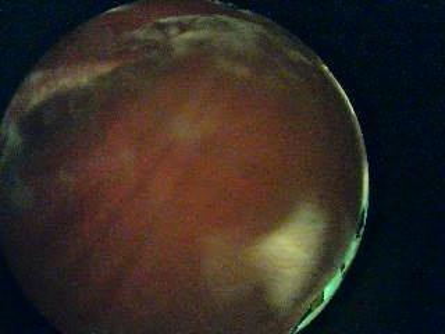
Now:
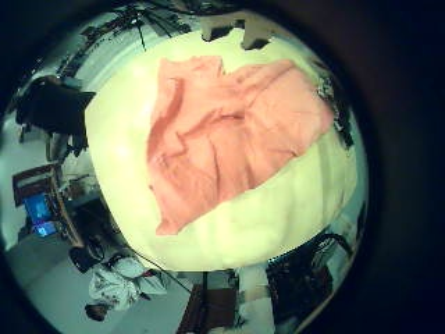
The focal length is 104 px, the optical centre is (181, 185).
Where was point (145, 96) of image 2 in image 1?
out of view
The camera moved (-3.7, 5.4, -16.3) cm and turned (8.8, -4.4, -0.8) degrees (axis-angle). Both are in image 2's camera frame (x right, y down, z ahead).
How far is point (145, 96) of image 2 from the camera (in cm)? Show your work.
Same point in image 1: out of view, so can't triangulate
Estimated depth ≈ 20.4 cm
